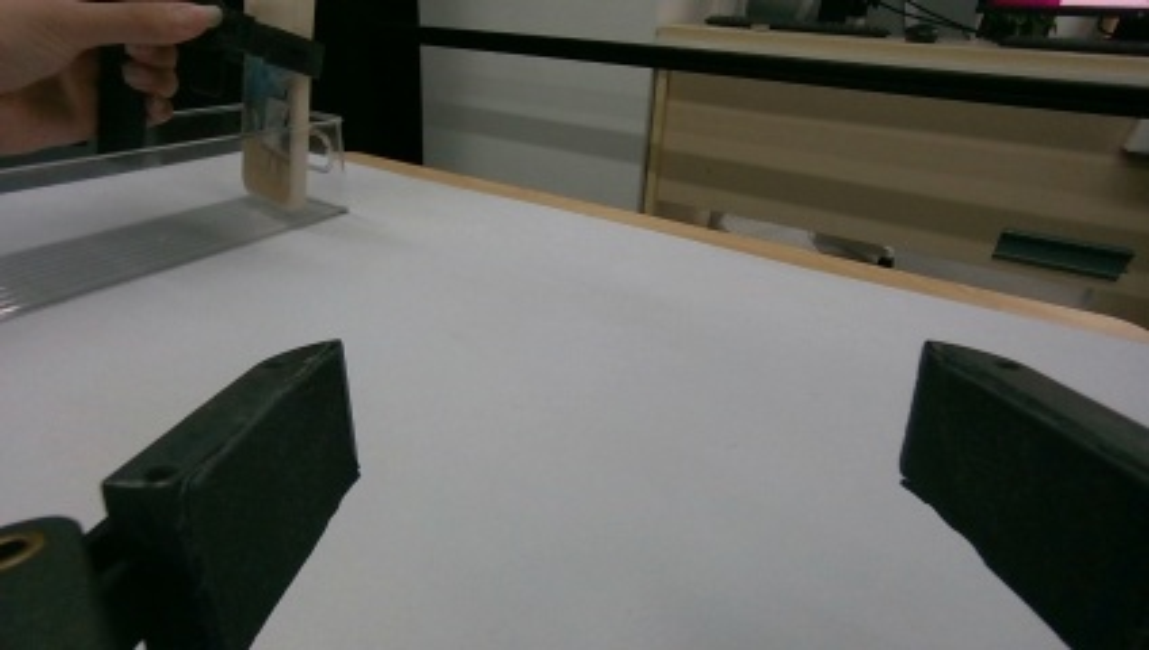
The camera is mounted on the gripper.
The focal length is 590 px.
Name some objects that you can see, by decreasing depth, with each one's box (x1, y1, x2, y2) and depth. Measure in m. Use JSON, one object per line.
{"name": "wooden desk", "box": [645, 27, 1149, 325], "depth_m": 1.262}
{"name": "black keyboard", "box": [997, 35, 1149, 57], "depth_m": 1.227}
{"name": "wooden block", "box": [244, 0, 314, 209], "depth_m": 0.412}
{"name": "clear acrylic tray", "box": [0, 106, 347, 320], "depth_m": 0.327}
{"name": "wooden desk", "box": [0, 160, 1149, 650], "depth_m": 0.252}

